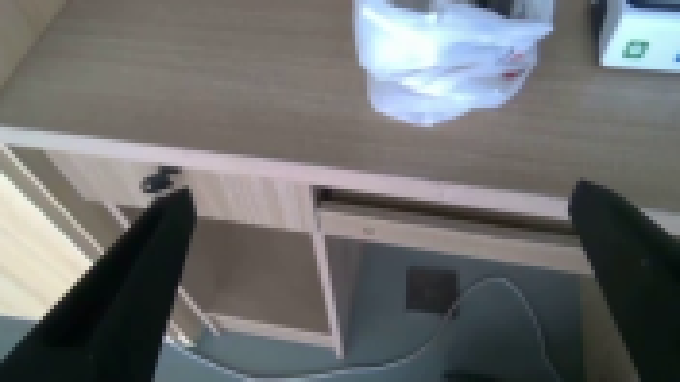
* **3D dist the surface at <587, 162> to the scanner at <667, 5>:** 137mm
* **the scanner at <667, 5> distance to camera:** 391mm
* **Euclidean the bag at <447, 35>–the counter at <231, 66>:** 202mm
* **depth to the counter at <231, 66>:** 458mm
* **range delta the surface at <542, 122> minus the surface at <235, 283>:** -505mm
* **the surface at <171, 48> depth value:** 476mm
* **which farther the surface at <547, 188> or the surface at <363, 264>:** the surface at <363, 264>
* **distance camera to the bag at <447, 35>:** 358mm
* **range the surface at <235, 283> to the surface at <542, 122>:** 662mm
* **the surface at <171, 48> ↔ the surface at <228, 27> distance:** 58mm
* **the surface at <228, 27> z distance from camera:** 491mm
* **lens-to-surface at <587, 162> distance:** 383mm
